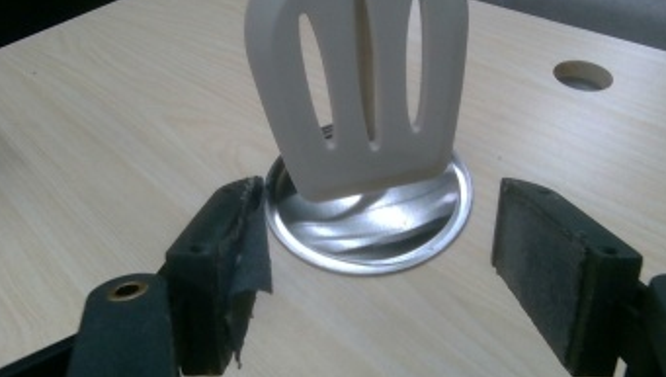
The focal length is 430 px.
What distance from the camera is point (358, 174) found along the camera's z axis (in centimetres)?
15.8

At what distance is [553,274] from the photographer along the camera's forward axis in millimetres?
78

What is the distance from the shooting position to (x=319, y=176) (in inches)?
6.11

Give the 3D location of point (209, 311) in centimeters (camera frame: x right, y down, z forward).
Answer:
(-2.0, 2.0, 7.1)

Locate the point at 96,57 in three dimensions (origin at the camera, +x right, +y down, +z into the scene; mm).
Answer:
(-262, -145, 468)

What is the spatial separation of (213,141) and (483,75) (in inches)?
9.83

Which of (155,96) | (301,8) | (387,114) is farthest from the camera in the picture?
(155,96)

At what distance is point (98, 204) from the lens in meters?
0.320

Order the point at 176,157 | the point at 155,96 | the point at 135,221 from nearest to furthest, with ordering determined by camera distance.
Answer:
the point at 135,221, the point at 176,157, the point at 155,96

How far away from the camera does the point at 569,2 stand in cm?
175.1

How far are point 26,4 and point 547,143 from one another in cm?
90.5

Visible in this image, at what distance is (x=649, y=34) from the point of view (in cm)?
155.0

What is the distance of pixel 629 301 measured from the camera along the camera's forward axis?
0.069m

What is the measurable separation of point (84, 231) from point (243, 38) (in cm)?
27.0

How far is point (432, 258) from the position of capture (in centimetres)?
26.3

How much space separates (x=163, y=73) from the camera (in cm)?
43.5

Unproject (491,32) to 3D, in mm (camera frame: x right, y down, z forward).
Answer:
(166, -164, 436)

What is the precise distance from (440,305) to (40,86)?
1.462 feet

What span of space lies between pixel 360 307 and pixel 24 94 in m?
0.410

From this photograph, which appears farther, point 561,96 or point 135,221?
point 561,96

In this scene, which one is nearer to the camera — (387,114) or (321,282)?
(387,114)

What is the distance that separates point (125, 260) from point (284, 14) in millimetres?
222

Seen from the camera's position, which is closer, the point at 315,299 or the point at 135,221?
the point at 315,299
